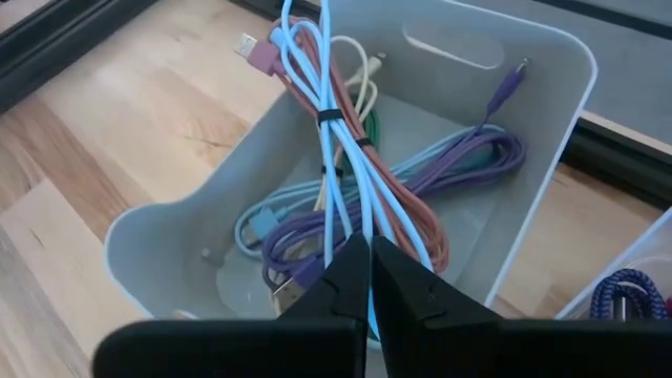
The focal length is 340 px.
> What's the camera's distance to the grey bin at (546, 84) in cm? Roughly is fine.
16 cm.
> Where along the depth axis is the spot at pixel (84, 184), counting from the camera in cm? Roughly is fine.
26 cm.
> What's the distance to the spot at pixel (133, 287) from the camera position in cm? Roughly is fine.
13 cm.
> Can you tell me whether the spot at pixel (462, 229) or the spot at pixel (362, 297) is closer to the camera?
The spot at pixel (362, 297).
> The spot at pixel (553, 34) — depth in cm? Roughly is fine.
15 cm.
